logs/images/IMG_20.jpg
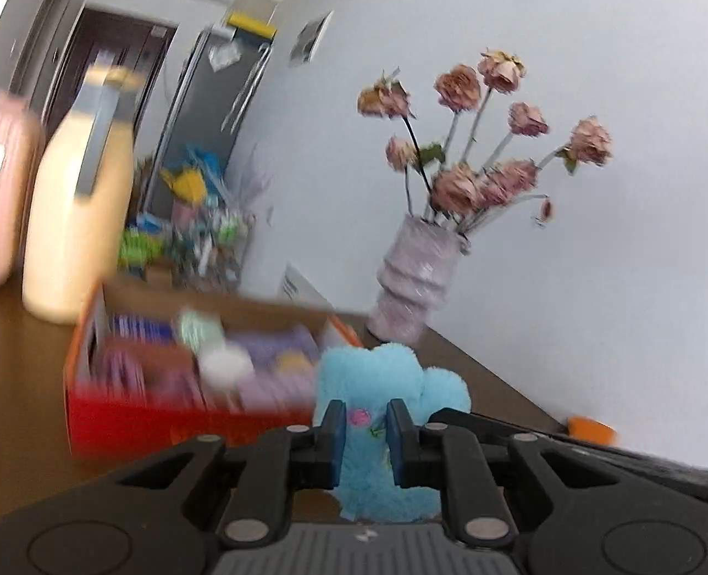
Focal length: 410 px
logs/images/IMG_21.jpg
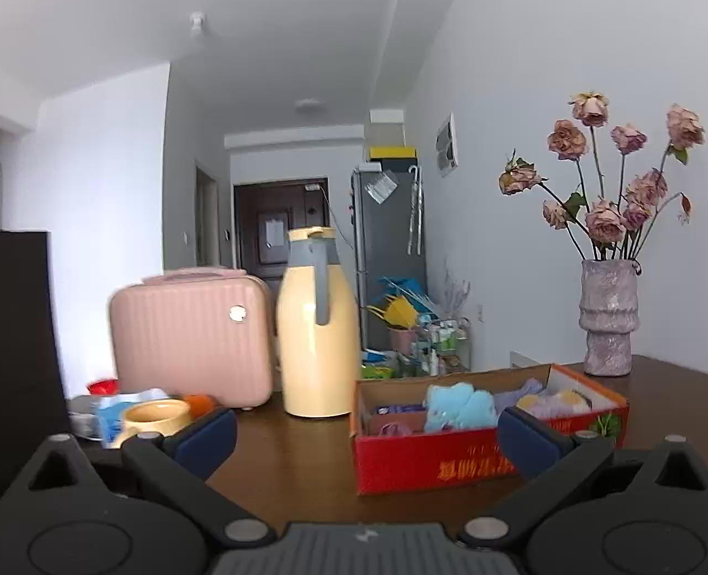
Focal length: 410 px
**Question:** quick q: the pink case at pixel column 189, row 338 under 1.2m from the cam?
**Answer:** yes

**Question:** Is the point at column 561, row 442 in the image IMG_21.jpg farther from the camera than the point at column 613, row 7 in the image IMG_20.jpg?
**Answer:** no

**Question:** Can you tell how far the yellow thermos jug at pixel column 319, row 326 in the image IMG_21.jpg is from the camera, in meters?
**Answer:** 0.644

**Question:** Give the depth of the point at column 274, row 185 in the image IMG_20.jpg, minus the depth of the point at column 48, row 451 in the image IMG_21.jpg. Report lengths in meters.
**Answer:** 2.007

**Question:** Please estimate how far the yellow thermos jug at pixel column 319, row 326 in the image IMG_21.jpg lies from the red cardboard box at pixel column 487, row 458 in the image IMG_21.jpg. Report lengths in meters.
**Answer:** 0.337

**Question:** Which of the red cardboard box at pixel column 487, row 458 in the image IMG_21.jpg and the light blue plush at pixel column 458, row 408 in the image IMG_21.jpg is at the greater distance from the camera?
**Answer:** light blue plush

